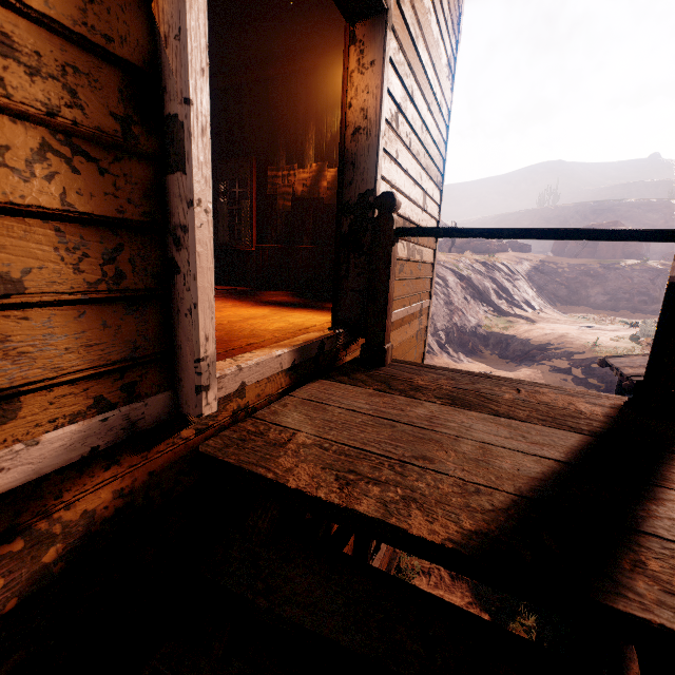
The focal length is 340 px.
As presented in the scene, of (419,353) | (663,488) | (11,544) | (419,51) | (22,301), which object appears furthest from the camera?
(419,353)

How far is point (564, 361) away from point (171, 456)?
828 inches

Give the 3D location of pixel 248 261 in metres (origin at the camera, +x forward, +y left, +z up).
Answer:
(6.87, 1.81, 1.56)

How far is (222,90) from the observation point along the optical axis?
650 cm

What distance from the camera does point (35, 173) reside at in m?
0.80

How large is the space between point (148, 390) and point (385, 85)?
245 centimetres

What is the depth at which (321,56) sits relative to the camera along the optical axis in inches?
217

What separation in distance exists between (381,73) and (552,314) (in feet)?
101

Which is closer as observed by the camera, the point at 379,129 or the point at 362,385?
the point at 362,385

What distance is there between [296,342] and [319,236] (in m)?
4.51

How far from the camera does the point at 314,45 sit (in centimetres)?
539

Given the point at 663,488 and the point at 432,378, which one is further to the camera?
the point at 432,378

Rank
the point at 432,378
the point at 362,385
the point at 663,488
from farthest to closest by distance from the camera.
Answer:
the point at 432,378
the point at 362,385
the point at 663,488

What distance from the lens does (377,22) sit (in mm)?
2236

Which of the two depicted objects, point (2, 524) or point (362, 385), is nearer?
point (2, 524)

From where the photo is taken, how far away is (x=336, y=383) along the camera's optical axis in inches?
79.5

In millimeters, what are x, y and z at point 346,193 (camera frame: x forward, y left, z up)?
(2525, -67, 1077)

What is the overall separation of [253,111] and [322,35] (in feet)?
5.88

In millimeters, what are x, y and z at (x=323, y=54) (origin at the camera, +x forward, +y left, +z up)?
(5484, 231, 4602)

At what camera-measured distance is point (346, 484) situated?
3.59 feet

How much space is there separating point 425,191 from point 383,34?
2156mm

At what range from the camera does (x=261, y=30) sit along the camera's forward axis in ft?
16.7

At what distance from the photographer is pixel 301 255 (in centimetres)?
631
